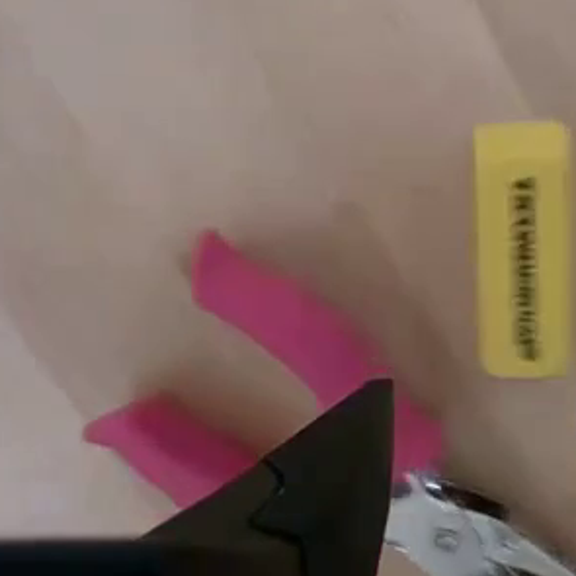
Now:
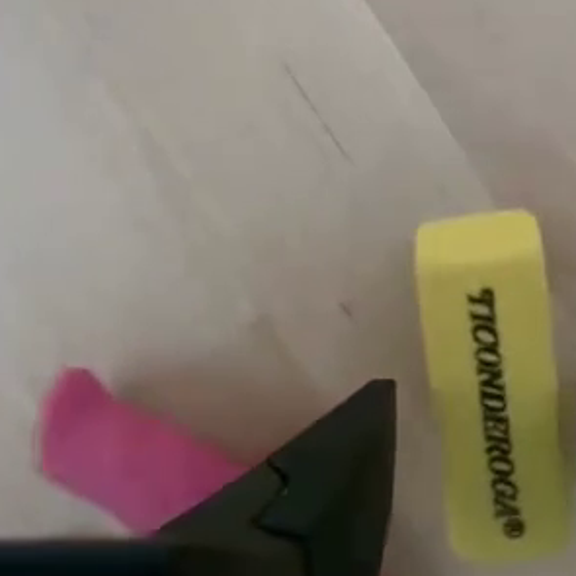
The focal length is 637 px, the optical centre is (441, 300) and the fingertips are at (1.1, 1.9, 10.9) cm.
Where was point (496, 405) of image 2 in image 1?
[528, 263]
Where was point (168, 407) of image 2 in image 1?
[280, 260]
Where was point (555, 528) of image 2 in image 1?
[565, 355]
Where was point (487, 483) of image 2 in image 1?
[514, 320]
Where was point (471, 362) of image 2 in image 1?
[511, 231]
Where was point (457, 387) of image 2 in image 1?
[498, 250]
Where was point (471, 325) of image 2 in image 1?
[515, 204]
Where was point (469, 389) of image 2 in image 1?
[507, 252]
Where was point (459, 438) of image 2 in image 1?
[495, 288]
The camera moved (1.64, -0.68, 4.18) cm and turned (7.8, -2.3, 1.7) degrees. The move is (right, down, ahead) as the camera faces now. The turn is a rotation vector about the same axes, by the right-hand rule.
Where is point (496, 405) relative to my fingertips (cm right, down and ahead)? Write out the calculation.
In image 1: (528, 263)
Lens distortion: small
Without the rotation = (528, 263) rotated by (-7.8, 2.3, -1.7) degrees = (554, 347)
Disparity in x = 554 − 496 = 58 px
Pixels from centre = 554 − 441 = 113 px
Depth = (focal length × move right − pixels from centre × move ahead) / disparity = (637 × 1.64 − 113 × 4.18) / 58 = (1044.68 − 472.34) / 58 = 572.34 / 58 = 9.9 cm
Right of the camera = (x − centre x) × depth / focal length = (496 − 441) × 9.9 / 637 = 0.9 cm
Down from the camera = (y − centre y) × depth / focal length = (405 − 300) × 9.9 / 637 = 1.6 cm
From the fingertips = (right, down, depth) − fingertips = (0.9, 1.6, 9.9) − (1.1, 1.9, 10.9) = (-0.2, -0.3, -1.0) cm
Between the fingers? yes
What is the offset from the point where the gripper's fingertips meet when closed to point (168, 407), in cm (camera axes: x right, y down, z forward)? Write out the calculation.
In image 1: (280, 260)
Lens distortion: small
Without the rotation = (280, 260) rotated by (-7.8, 2.3, -1.7) degrees = (307, 351)
Disparity in x = 307 − 168 = 139 px
Pixels from centre = 307 − 441 = -134 px
Depth = (focal length × move right − pixels from centre × move ahead) / disparity = (637 × 1.64 − (-134) × 4.18) / 139 = (1044.68 − (-560.12)) / 139 = 1604.8 / 139 = 11.5 cm
Right of the camera = (x − centre x) × depth / focal length = (168 − 441) × 11.5 / 637 = -4.9 cm
Down from the camera = (y − centre y) × depth / focal length = (407 − 300) × 11.5 / 637 = 1.9 cm
From the fingertips = (right, down, depth) − fingertips = (-4.9, 1.9, 11.5) − (1.1, 1.9, 10.9) = (-6.0, 0.0, 0.6) cm
Between the fingers? no
